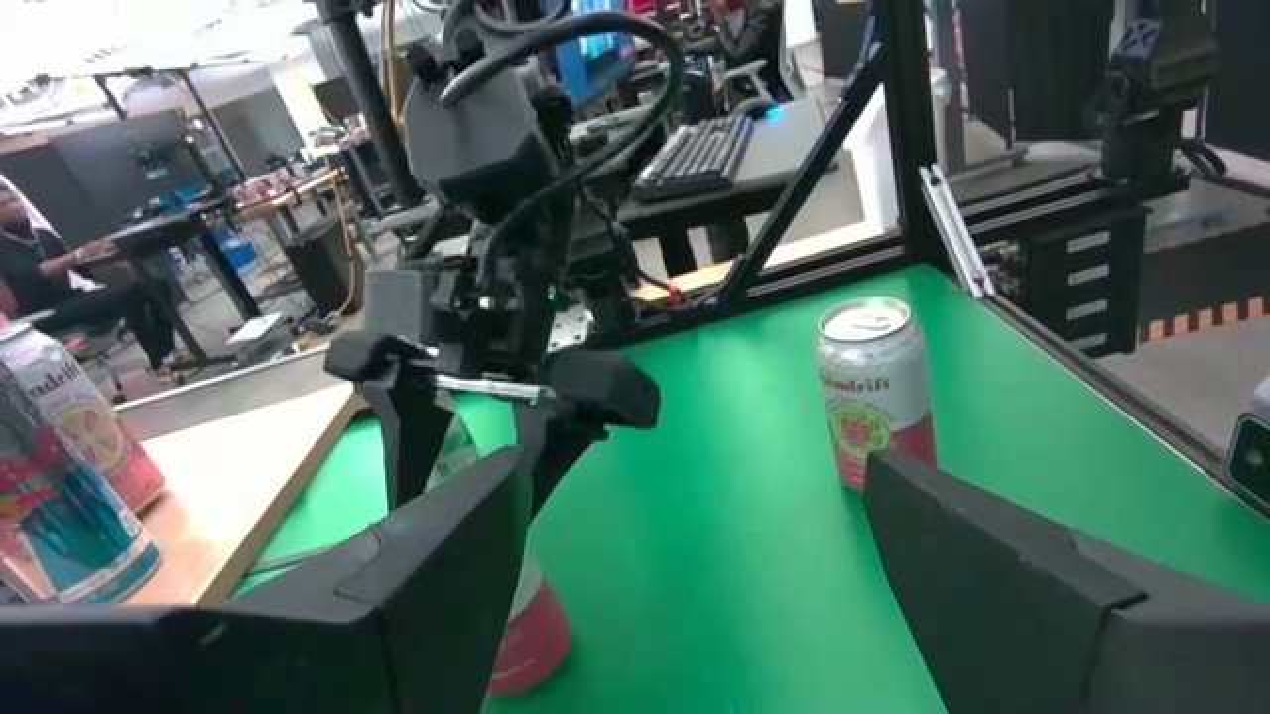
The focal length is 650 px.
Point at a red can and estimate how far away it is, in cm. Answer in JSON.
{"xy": [870, 346], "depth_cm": 37.3}
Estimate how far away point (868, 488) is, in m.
0.108
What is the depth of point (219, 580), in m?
0.312
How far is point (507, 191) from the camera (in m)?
0.300
